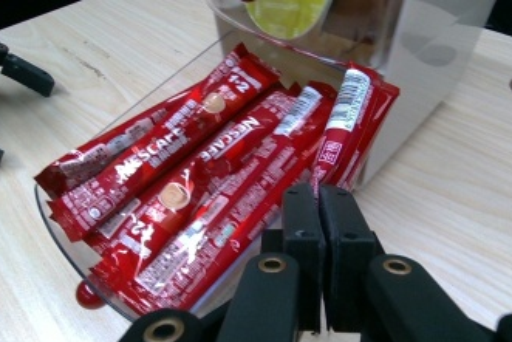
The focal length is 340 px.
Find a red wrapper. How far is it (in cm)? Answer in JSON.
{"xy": [87, 205], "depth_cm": 16.6}
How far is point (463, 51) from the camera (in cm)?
24.4
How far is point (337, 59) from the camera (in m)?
0.17
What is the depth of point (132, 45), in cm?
39.3
